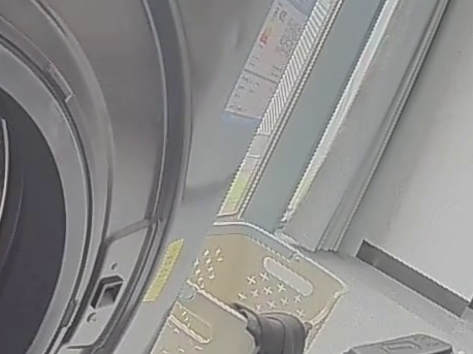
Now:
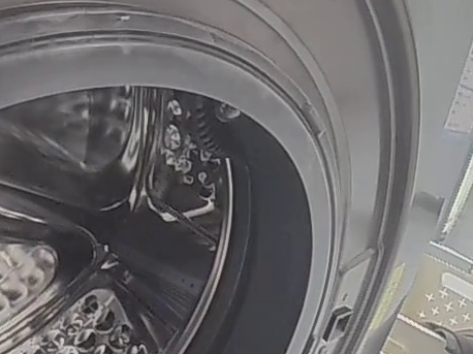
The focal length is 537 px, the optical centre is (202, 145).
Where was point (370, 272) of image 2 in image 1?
[147, 245]
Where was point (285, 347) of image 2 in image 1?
[45, 309]
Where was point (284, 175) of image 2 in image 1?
[37, 139]
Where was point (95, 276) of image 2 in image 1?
out of view
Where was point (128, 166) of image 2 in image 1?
out of view
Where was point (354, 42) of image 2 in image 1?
[114, 14]
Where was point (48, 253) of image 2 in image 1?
out of view
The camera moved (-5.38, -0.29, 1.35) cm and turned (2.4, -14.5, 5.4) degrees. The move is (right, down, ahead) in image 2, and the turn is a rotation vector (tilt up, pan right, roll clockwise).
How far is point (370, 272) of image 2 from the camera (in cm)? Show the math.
Same point in image 1: (147, 245)
Lens distortion: too large to triangulate
Depth by eye ≈ 34.9 cm
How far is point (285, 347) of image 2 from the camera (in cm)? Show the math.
Same point in image 1: (45, 309)
Lens distortion: too large to triangulate
Depth by eye ≈ 31.0 cm
